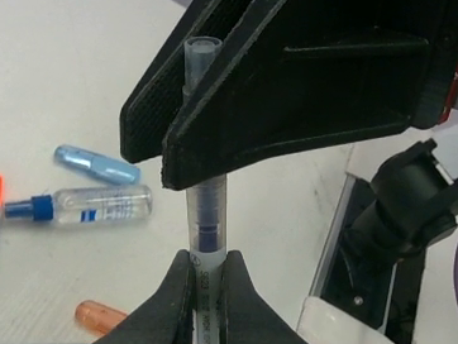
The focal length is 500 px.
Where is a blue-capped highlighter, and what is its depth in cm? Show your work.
Location: (108, 170)
Edges: (55, 153), (140, 179)
Span in pixels = √((140 − 55)² + (179 − 153)²) = 89 px
Actual span ≈ 8.5 cm
Distance = focal length × actual span ÷ span in pixels = 500 × 8.5 ÷ 89 = 47.8 cm
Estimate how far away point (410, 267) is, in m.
0.59
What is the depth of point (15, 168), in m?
0.46
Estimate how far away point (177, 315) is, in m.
0.10
